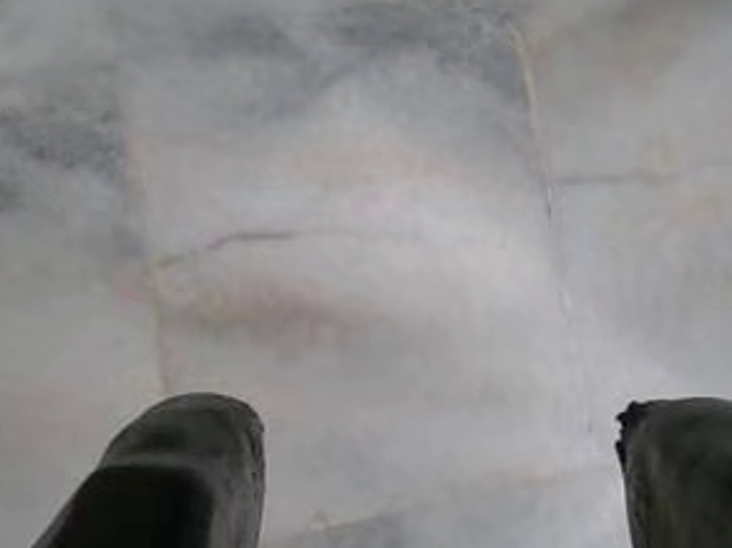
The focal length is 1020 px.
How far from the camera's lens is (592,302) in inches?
26.34

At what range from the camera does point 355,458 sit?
65.6 cm

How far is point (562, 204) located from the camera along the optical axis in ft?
2.247

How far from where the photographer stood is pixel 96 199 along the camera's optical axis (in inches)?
27.90

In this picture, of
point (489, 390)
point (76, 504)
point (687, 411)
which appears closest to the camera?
point (76, 504)

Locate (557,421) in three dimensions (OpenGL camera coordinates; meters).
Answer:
(0.124, -0.096, -0.653)

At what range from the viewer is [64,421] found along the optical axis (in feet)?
2.218

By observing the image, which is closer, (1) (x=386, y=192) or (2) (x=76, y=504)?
(2) (x=76, y=504)

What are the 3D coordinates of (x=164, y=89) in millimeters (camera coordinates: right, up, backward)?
(-140, 127, -723)

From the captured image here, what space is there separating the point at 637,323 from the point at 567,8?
22.4 cm

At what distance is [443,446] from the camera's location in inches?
25.75

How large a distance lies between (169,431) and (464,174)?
2.045 ft

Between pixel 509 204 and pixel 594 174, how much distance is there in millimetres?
61

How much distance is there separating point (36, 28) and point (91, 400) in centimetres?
27.0

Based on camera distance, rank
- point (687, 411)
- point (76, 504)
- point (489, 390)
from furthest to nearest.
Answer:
point (489, 390), point (687, 411), point (76, 504)

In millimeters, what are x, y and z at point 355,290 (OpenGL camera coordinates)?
(-7, -12, -681)

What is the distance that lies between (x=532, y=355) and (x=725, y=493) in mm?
598

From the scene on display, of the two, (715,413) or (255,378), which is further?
(255,378)

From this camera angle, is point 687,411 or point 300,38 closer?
point 687,411

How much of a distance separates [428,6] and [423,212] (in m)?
0.148

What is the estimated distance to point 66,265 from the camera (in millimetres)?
700

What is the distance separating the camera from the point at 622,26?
2.330ft

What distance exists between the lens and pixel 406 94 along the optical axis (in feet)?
2.327
